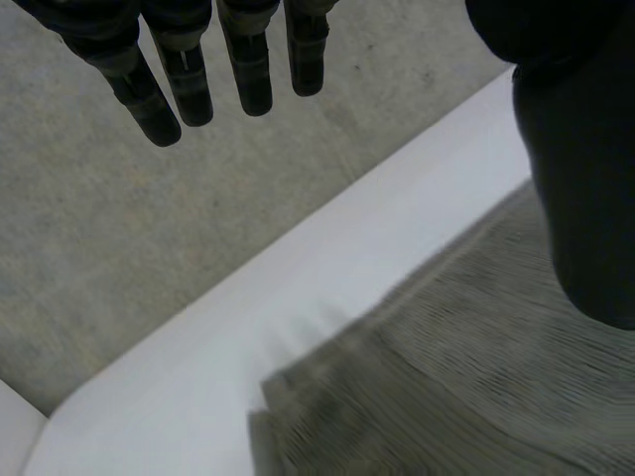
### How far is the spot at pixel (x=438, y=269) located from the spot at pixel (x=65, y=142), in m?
About 0.480 m apart.

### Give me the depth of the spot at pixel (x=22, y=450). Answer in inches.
I'd say 17.6 in.

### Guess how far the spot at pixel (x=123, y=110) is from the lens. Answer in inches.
20.1 in.

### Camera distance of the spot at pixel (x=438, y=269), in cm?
Close to 31.3 cm.

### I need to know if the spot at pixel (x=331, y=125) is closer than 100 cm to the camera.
Yes

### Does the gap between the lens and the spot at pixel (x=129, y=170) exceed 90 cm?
No

